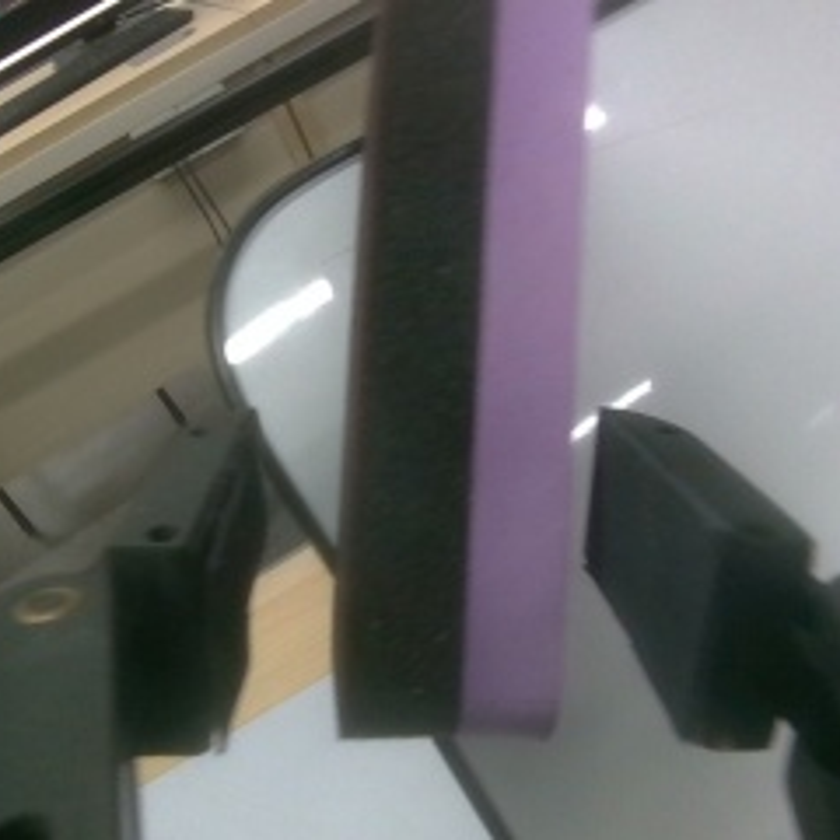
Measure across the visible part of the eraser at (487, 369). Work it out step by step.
True size: about 3.1 cm
Opposite edges: (350, 365), (574, 372)
Size in the image = sqrt((574 - 350)^2 + (372 - 365)^2) = 224 px
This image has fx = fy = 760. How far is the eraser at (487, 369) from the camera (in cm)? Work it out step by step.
Depth = focal length * true size / size in the image = 760 * 3.1 / 224 = 10.5 cm
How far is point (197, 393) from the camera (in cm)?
173.3
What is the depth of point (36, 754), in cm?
5.2
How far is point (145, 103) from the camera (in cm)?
117.9
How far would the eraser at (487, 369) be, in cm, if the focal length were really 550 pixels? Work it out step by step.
Depth = focal length * true size / size in the image = 550 * 3.1 / 224 = 7.6 cm
